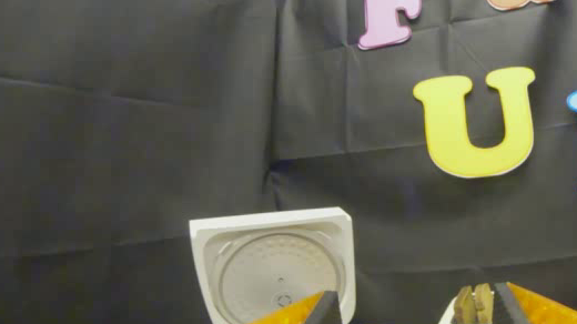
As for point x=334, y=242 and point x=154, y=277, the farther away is point x=154, y=277.
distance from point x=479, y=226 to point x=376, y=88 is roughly 0.571 m
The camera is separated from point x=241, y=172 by 1.172 m.
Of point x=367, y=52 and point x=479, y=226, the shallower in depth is point x=479, y=226.
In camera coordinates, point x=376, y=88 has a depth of 1.057 m.
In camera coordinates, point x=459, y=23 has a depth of 0.926 m.
